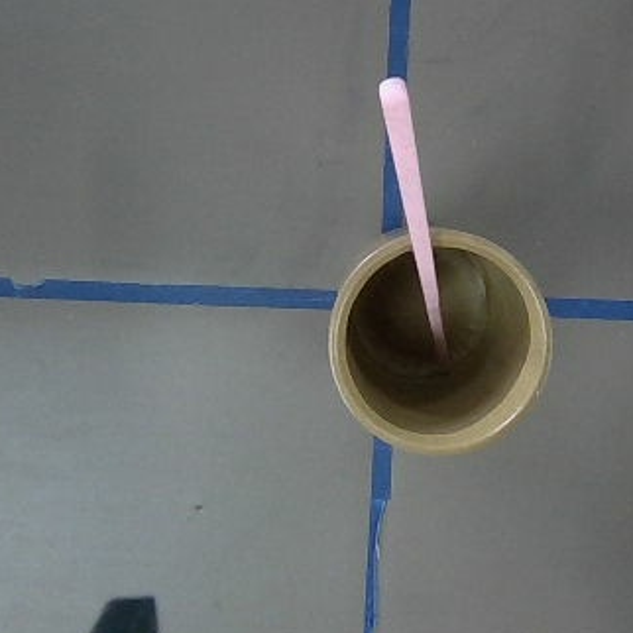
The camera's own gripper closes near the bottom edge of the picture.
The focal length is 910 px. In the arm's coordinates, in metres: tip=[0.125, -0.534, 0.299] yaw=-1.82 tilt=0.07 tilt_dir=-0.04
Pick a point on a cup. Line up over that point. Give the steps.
Cup: pixel (419, 403)
Going straight down, the gripper lands at: (405, 428)
Error right in the image: about 0.007 m
Error up in the image: about 0.000 m
Image right, in the arm's axes = (cos(yaw), sin(yaw)) = (cos(-1.82), sin(-1.82)) = (-0.247, -0.969)
Image up, in the arm's axes = (-sin(yaw), cos(yaw)) = (0.969, -0.247)
Move = error right * image right + error up * image up = 0.007 * (-0.247, -0.969) + 0.000 * (0.969, -0.247) = (-0.002, -0.007) m
New position = tip + move = (0.125, -0.534) + (-0.002, -0.007) = (0.123, -0.541) m
Distance to move = sqrt((-0.002)^2 + (-0.007)^2) = 0.007 m
Lined up before the move (within 0.02 m)? 0.007 < 0.02, so yes
